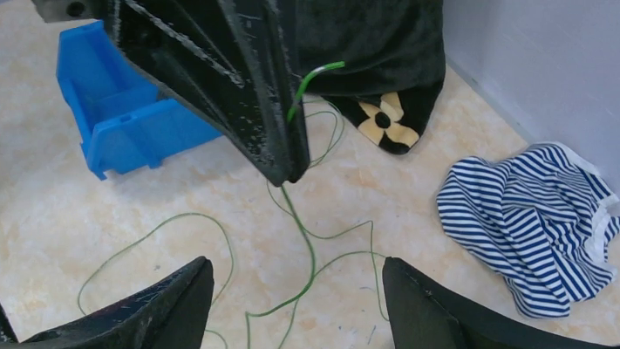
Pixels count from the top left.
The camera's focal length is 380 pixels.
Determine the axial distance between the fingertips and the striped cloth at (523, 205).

23.8 centimetres.

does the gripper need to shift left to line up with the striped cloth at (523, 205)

No.

